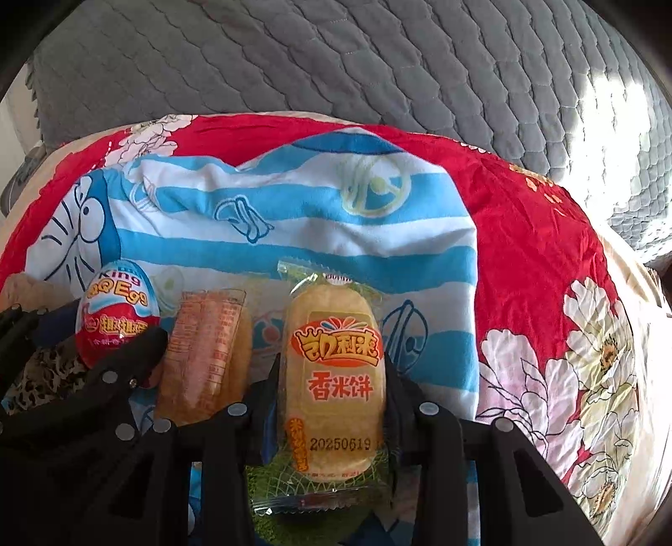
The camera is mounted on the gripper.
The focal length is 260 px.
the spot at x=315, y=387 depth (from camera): 8.4 centimetres.
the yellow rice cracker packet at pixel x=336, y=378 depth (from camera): 8.6 centimetres.
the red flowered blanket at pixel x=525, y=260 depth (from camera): 16.0 centimetres.
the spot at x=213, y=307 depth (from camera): 10.7 centimetres.
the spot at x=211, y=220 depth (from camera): 14.0 centimetres.
